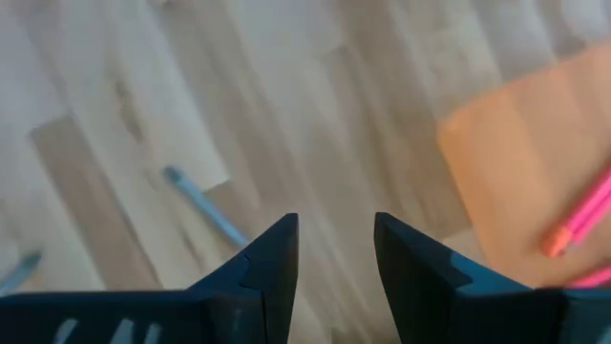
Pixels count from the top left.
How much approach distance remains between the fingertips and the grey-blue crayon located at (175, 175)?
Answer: The along-axis distance from the fingertips to the grey-blue crayon located at (175, 175) works out to 13 centimeters.
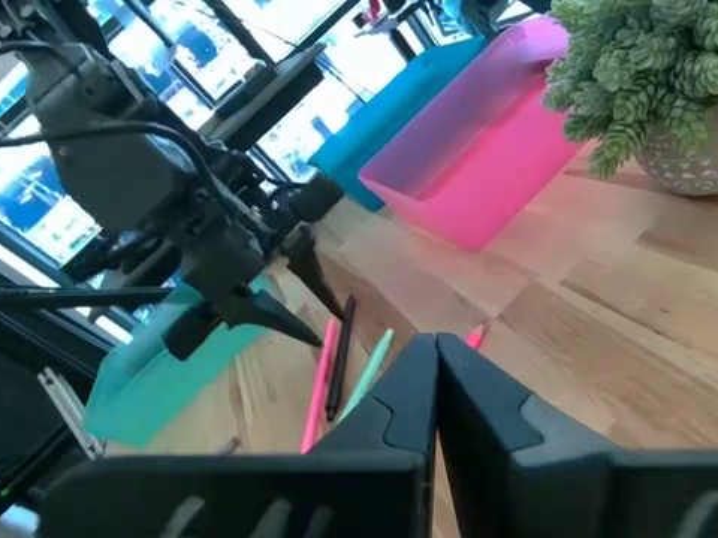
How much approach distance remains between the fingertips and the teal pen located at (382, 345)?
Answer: The along-axis distance from the fingertips to the teal pen located at (382, 345) works out to 25 centimeters.
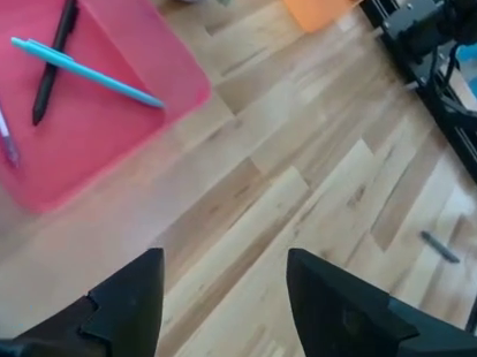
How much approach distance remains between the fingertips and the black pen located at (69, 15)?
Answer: The along-axis distance from the fingertips to the black pen located at (69, 15) works out to 29 centimeters.
